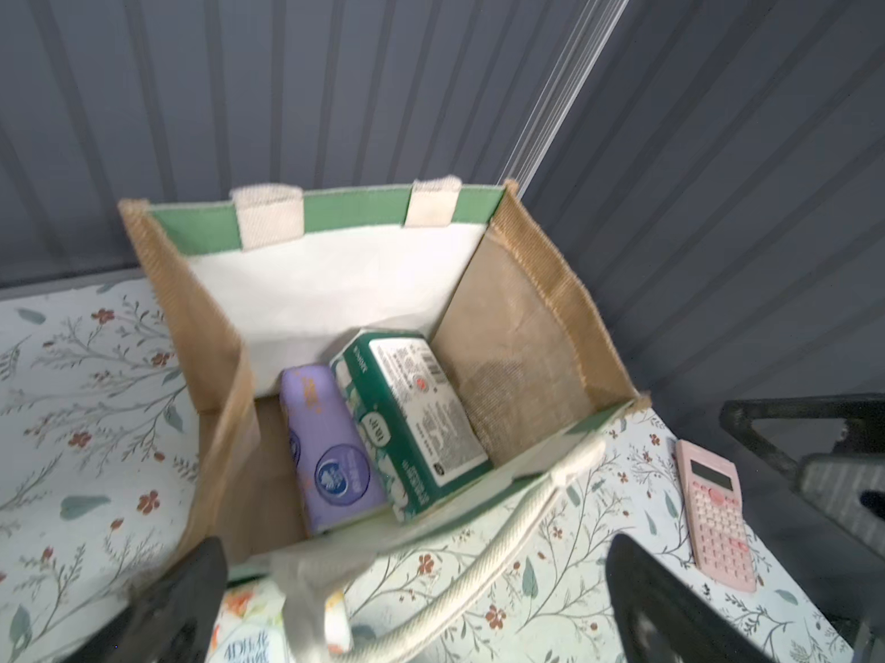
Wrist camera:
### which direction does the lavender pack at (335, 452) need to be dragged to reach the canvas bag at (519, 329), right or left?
Right

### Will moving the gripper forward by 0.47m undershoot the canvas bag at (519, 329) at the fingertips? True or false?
False

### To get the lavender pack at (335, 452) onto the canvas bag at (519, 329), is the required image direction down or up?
Up

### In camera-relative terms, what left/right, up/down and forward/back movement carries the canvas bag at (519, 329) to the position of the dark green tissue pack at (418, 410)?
0.076m left / 0.061m down / 0.015m forward

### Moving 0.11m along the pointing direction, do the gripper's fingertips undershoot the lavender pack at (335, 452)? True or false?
True

